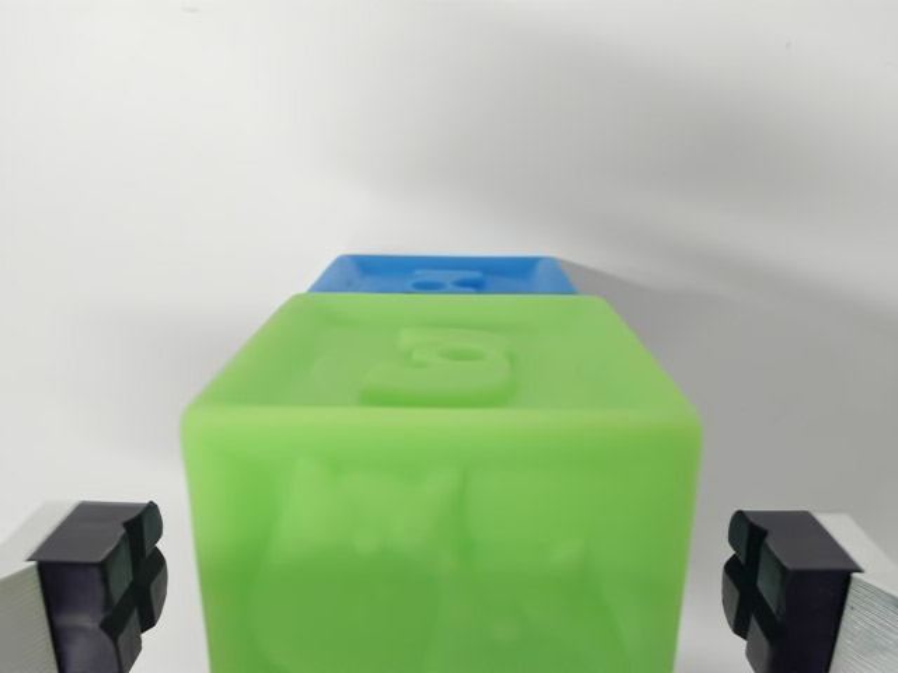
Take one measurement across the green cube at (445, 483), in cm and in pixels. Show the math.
Physical size ~ 5.3 cm
Opposite edges: (190, 483), (695, 483)
Apparent size = 695 - 190 = 505 px
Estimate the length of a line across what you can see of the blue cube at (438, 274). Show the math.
Physical size ~ 5.4 cm
Opposite edges: (322, 273), (567, 276)
Apparent size = sqrt((567 - 322)**2 + (276 - 273)**2) = 245 px
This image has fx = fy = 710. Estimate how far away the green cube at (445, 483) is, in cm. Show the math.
Distance = focal length * physical size / apparent size = 710 * 5.3 / 505 = 7.5 cm
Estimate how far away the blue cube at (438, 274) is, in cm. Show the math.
Distance = focal length * physical size / apparent size = 710 * 5.4 / 245 = 15.6 cm
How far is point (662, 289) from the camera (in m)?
0.173
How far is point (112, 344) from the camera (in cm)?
17.8
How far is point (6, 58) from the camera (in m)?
0.158
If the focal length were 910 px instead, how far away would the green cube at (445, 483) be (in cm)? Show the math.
Distance = focal length * physical size / apparent size = 910 * 5.3 / 505 = 9.6 cm
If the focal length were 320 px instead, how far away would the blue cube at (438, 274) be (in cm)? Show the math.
Distance = focal length * physical size / apparent size = 320 * 5.4 / 245 = 7.1 cm
